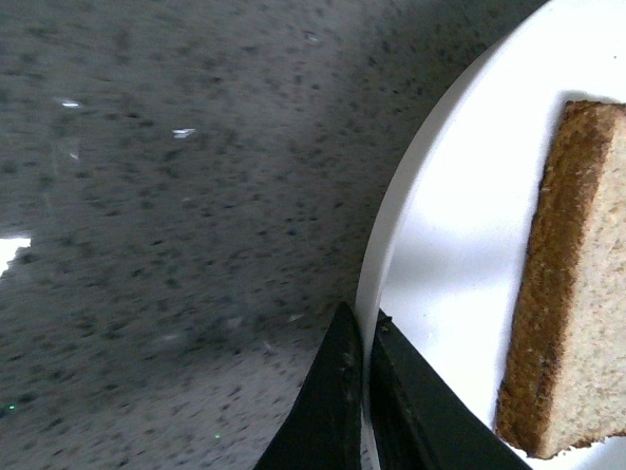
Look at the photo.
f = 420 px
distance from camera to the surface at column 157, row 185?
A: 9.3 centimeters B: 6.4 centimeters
A
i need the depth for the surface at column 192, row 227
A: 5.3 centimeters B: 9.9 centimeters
B
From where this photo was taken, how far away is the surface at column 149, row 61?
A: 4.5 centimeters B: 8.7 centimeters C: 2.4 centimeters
B
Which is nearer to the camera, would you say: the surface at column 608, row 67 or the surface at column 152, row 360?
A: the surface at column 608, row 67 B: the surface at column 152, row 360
B
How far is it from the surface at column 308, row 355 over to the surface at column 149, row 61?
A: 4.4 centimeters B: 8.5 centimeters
B
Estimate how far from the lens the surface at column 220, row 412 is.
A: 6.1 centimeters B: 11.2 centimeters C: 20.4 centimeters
B
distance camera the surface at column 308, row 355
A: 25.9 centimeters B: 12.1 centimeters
B
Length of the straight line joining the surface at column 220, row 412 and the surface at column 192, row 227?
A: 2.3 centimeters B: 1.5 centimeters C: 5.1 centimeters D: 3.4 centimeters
C
